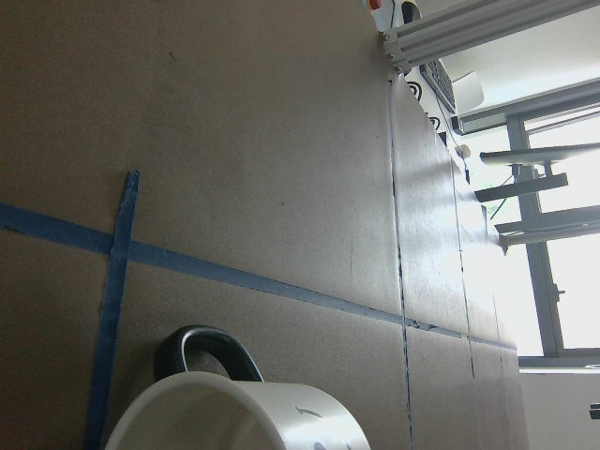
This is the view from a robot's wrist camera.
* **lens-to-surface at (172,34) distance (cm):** 25.6
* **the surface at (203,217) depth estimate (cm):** 25.6
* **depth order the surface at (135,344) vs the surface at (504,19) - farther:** surface at (504,19)
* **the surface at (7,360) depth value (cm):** 15.7
